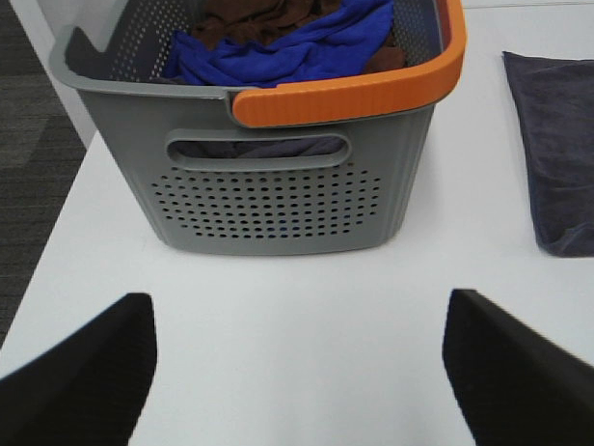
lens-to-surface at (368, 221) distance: 38.3 centimeters
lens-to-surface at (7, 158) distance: 153.4 centimeters
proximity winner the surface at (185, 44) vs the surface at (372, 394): the surface at (372, 394)
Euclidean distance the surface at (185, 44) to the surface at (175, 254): 23.4 centimeters
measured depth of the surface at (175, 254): 43.3 centimeters
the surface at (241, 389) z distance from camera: 35.6 centimeters
